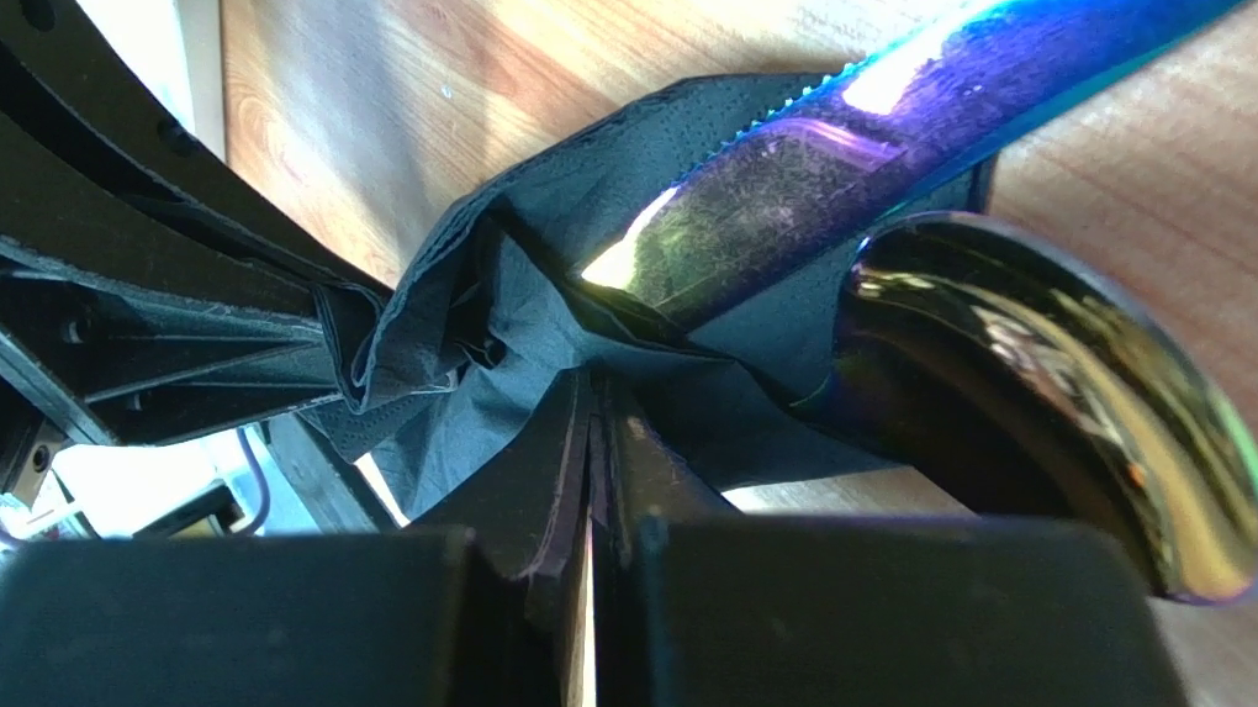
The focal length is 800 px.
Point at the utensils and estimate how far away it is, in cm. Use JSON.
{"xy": [852, 170], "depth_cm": 9.1}
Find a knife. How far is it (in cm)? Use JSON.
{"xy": [1000, 41], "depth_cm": 7.4}
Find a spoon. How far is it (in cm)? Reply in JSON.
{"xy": [1072, 412], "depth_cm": 8.3}
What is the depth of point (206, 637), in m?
0.031
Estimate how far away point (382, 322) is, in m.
0.161
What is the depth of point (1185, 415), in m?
0.075
